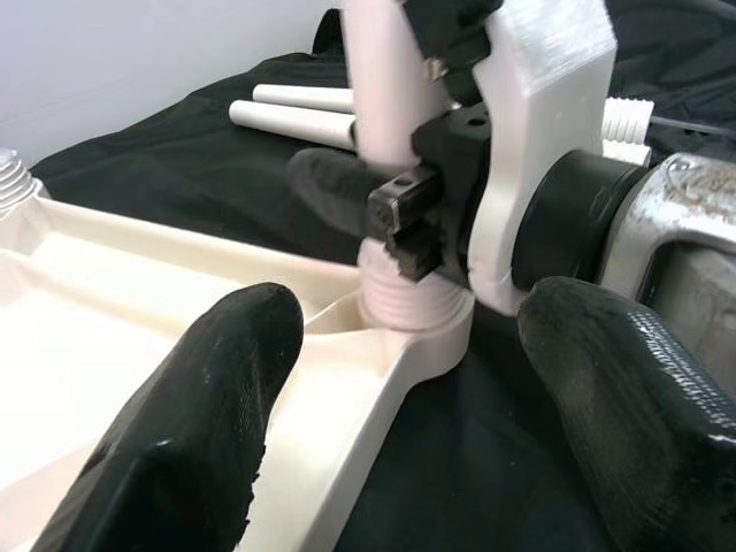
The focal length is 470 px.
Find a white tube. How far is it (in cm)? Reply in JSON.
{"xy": [320, 127], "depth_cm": 39.0}
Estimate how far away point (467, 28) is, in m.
0.108
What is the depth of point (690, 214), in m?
0.104
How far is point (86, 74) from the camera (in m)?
0.513
